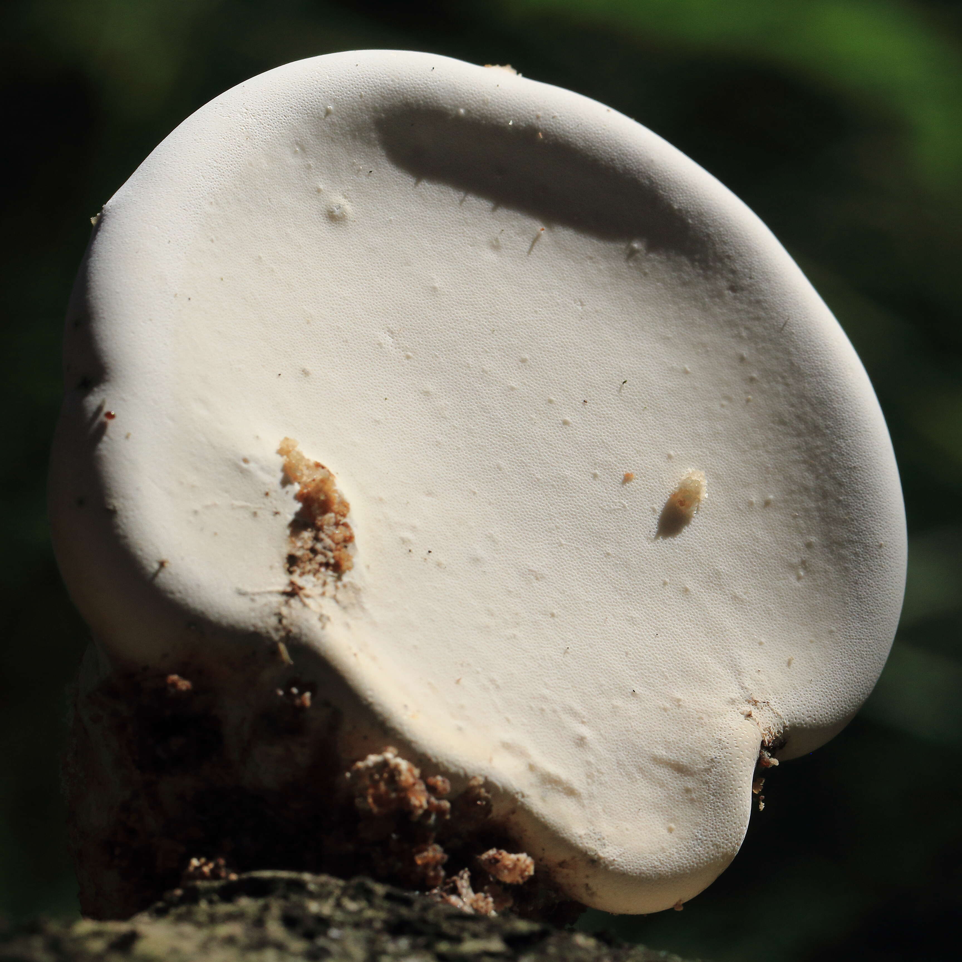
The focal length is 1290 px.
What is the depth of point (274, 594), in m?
0.106
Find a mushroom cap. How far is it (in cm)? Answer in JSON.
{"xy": [490, 449], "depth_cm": 12.0}
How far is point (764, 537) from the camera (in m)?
0.124
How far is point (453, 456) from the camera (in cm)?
11.9
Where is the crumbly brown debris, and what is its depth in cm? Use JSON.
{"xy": [316, 518], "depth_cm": 11.0}
